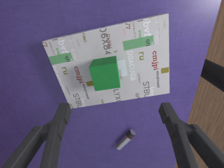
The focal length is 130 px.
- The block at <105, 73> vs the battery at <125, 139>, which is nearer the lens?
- the block
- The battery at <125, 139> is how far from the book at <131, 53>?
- approximately 222mm
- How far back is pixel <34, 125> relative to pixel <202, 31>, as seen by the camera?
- approximately 109mm
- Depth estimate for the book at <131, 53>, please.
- approximately 213mm
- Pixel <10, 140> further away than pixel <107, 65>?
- yes
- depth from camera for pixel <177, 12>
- approximately 217mm
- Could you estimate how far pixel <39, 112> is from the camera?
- approximately 318mm
